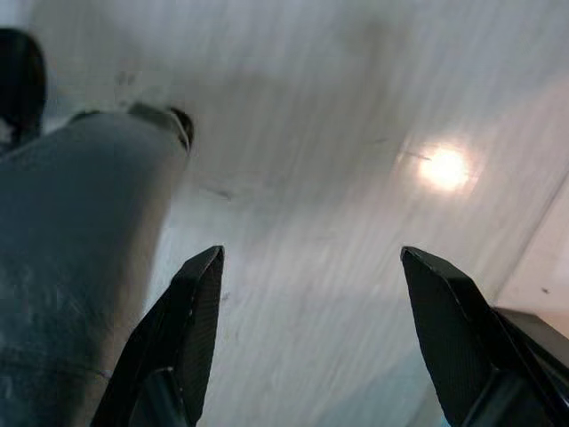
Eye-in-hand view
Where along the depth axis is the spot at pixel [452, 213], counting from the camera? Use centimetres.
66.8
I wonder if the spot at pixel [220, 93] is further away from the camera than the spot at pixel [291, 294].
Nope
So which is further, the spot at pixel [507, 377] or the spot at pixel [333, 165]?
spot at pixel [333, 165]
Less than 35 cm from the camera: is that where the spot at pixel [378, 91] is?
Nope
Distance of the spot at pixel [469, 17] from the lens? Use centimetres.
54.2
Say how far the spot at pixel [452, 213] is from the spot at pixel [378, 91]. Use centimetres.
27.7
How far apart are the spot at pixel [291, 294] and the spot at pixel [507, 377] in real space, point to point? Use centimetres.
62.9
